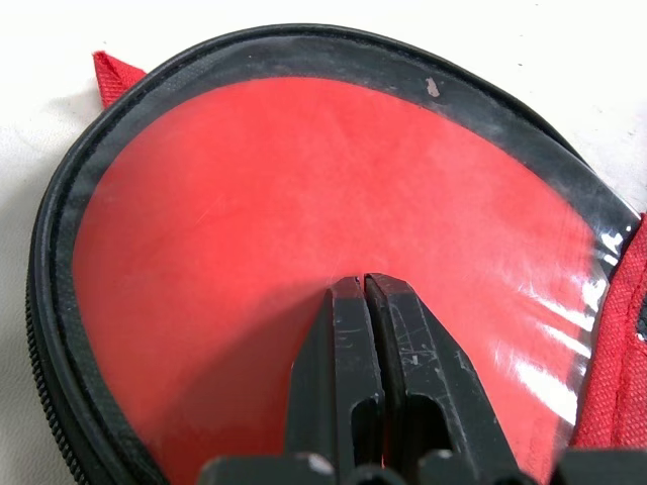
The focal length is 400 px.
Q: If you stretched a string from the point at x=227, y=382 straight to the case at pixel x=303, y=233, how long would it be?
A: They're about 0.045 m apart.
Q: Looking at this photo, what's the depth of the point at x=262, y=196?
A: Somewhere near 0.115 m.
Q: Looking at this photo, what's the depth of the point at x=340, y=131?
A: Roughly 0.135 m from the viewpoint.
Q: What's the range from the camera to the case at pixel x=303, y=233?
A: The depth is 0.114 m.
Q: What's the depth to the point at x=227, y=382?
A: Somewhere near 0.090 m.
